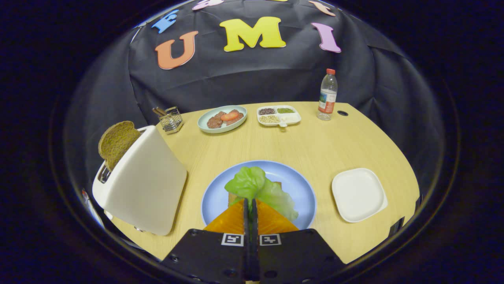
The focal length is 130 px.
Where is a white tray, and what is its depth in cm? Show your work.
Pixel: (282, 115)
Edges: (257, 116), (300, 116)
Size in pixels = 300 - 257 = 43 px
Real size ~ 16.9 cm
Distance from the camera = focal length * real size / size in pixels = 130 * 16.9 / 43 = 51.1 cm
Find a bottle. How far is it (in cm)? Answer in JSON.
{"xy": [329, 84], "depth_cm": 34.8}
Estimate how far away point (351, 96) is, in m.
0.654
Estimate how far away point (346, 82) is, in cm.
59.6
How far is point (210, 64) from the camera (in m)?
0.560
